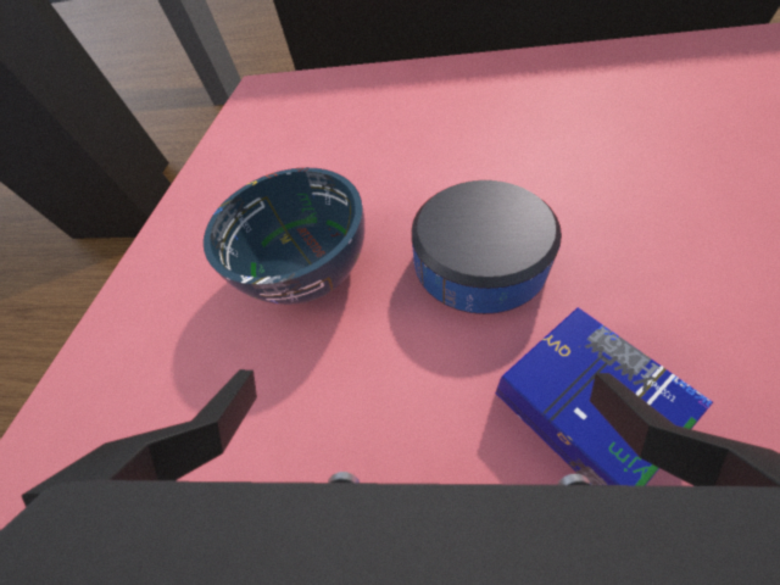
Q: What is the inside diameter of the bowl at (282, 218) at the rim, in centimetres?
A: 8.8
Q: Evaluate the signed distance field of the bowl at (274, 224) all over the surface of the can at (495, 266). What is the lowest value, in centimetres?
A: 2.8
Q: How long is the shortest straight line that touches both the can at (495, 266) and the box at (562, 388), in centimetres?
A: 2.4
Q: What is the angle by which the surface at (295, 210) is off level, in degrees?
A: 65
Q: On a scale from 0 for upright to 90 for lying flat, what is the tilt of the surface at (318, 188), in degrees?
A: 9
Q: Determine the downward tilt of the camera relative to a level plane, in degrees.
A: 55
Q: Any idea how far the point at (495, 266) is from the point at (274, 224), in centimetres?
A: 15.8
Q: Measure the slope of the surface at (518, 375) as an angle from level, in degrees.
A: 0
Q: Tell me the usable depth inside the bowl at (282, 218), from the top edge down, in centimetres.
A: 3.9
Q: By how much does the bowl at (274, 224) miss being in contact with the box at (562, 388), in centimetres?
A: 10.0
